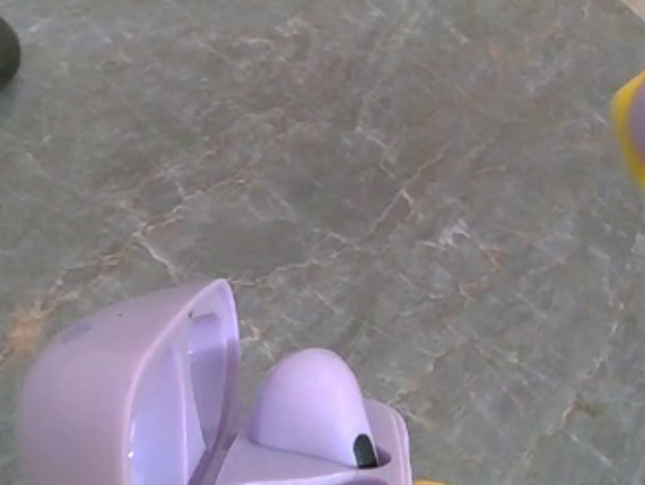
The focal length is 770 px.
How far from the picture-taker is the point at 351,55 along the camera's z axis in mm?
446

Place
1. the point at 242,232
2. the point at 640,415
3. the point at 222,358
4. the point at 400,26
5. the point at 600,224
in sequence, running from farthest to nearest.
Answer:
the point at 400,26
the point at 600,224
the point at 640,415
the point at 242,232
the point at 222,358

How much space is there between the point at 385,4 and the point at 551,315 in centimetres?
23.5

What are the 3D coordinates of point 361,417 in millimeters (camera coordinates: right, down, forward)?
(4, 19, 85)

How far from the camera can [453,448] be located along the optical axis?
0.989 ft

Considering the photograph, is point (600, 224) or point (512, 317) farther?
point (600, 224)

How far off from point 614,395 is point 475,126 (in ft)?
0.562

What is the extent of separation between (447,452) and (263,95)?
0.652 ft

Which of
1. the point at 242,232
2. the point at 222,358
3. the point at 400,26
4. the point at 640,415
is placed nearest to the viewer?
the point at 222,358

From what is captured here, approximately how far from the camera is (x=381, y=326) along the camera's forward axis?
1.070 ft

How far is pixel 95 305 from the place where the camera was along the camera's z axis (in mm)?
280

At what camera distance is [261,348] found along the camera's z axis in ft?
0.972

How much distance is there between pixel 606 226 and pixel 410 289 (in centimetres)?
15.0

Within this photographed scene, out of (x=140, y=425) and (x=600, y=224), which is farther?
(x=600, y=224)

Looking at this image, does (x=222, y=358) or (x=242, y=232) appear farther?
(x=242, y=232)

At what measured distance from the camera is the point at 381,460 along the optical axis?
0.084 m

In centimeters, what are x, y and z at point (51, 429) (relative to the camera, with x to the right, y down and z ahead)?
(-2.2, 1.5, 6.2)

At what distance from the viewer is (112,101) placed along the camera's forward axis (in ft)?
1.147

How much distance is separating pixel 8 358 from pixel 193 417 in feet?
0.655

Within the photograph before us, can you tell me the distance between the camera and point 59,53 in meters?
0.356

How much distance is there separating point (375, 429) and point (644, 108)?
0.188ft

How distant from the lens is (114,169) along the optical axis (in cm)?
32.4

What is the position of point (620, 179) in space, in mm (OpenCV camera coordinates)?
(179, -38, 471)
